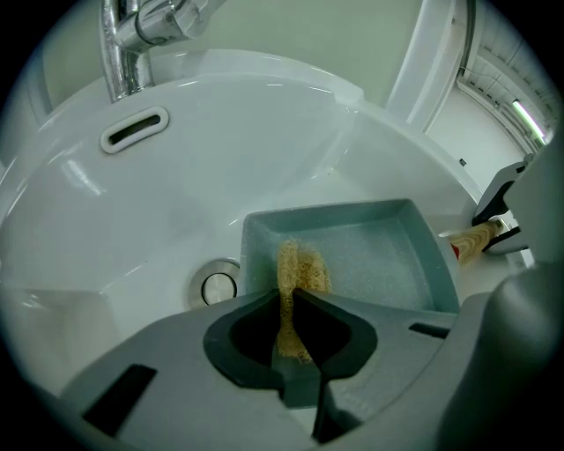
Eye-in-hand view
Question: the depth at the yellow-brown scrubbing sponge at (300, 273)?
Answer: Around 111 millimeters.

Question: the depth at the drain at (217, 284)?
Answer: Around 119 millimeters.

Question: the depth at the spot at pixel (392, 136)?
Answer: Around 155 millimeters.

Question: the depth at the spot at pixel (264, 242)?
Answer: Around 137 millimeters.

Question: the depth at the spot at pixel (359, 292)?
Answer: Around 113 millimeters.

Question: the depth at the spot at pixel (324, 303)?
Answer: Around 72 millimeters.

